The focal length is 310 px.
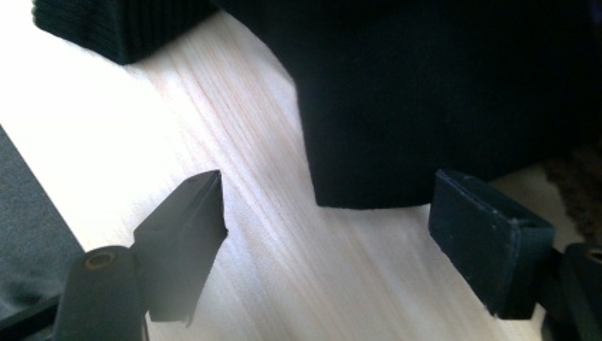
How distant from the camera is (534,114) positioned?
10.6 centimetres

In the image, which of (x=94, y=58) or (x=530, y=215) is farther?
(x=94, y=58)

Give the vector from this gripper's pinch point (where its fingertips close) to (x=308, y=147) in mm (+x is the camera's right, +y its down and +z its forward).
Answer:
(-6, -16, 9)

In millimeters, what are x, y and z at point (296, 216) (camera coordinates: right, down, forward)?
(-2, 19, 127)

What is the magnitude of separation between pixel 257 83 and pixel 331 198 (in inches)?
2.11

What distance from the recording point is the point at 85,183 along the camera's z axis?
0.433 ft

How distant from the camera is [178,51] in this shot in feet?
0.402

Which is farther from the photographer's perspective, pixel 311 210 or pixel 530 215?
pixel 311 210

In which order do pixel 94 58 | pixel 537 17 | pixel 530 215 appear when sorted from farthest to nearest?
pixel 94 58
pixel 537 17
pixel 530 215

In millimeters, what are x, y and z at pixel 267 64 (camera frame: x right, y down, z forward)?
(-13, -41, 120)

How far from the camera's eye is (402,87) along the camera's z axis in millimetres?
114

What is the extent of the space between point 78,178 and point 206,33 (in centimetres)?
8.3

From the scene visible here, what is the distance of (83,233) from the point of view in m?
0.135

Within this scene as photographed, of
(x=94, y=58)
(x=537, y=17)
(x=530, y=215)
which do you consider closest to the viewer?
(x=530, y=215)

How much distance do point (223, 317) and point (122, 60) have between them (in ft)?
0.379

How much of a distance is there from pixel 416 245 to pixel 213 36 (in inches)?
4.57

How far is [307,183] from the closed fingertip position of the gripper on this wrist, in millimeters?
14

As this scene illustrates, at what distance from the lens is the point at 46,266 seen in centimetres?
24.5

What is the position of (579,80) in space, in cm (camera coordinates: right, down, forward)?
(9.0, -2.9, 9.9)

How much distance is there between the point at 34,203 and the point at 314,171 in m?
0.226

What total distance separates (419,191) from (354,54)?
55 mm

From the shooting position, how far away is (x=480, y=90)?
11.0 centimetres

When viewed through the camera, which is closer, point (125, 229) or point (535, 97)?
point (535, 97)

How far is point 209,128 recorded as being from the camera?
0.125 meters

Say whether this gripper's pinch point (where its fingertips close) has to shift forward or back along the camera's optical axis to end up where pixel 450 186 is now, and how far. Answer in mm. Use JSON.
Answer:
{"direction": "back", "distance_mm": 27}

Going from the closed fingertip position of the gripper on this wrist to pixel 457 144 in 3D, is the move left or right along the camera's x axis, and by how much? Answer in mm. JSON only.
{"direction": "right", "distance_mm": 39}

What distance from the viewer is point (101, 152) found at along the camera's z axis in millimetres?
130
